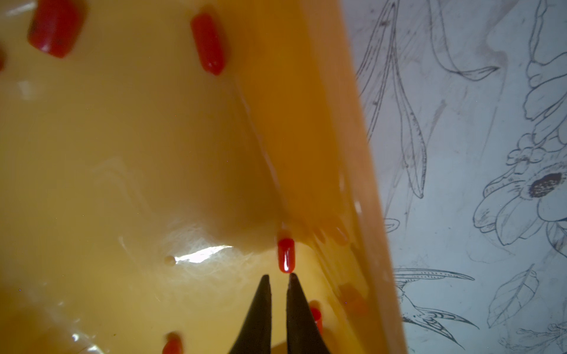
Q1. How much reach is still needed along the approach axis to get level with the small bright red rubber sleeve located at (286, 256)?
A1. 0.017 meters

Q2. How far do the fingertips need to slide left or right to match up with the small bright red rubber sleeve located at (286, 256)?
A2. Right: 0.004 meters

